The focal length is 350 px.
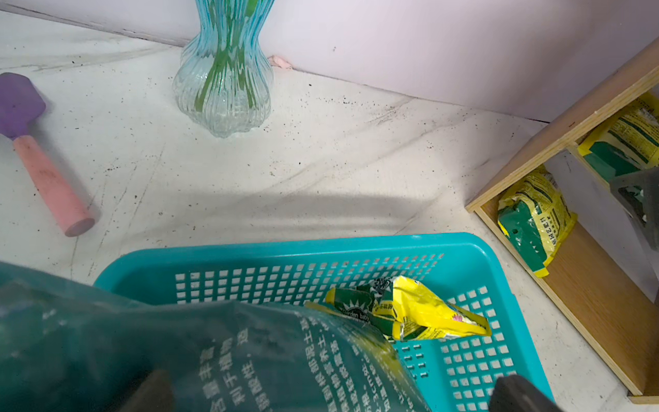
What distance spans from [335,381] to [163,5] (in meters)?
0.462

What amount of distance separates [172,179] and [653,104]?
1.855 feet

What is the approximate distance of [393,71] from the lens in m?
0.535

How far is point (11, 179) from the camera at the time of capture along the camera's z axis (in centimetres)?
34.5

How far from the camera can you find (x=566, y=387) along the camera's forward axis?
1.437 ft

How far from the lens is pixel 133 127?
0.406 m

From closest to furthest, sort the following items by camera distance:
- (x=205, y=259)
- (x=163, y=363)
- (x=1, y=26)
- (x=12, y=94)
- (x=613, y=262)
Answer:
(x=163, y=363) → (x=205, y=259) → (x=12, y=94) → (x=1, y=26) → (x=613, y=262)

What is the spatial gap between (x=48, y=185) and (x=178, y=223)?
117mm

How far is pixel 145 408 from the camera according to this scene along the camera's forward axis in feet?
0.271

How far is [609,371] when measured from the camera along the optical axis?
0.470 m

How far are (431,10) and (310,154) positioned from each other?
0.782 feet

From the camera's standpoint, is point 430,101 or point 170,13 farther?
point 430,101

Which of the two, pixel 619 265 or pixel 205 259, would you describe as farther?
pixel 619 265

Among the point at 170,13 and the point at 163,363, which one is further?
the point at 170,13

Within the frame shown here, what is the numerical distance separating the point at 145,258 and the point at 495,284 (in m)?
0.311

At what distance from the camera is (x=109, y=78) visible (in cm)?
42.3

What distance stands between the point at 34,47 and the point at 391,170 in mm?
463

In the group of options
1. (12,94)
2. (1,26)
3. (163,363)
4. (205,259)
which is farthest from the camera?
(1,26)

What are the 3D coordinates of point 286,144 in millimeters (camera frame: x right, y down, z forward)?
(-57, -78, 463)

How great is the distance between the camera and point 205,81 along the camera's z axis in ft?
1.240

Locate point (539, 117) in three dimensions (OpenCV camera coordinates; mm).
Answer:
(405, -161, 656)

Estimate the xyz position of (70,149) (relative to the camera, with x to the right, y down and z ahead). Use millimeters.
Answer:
(-275, -57, 374)

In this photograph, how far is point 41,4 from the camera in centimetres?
42.1
